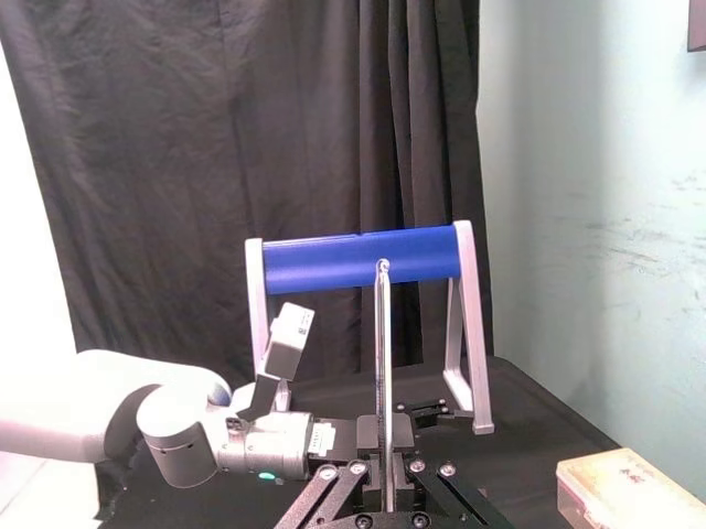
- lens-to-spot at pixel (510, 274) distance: 4 feet
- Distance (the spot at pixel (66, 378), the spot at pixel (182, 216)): 3 feet
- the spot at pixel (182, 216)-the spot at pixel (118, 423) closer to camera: The spot at pixel (118, 423)
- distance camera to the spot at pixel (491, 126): 4 feet
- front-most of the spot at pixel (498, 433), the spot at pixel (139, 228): The spot at pixel (498, 433)
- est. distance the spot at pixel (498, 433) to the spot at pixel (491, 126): 3 feet
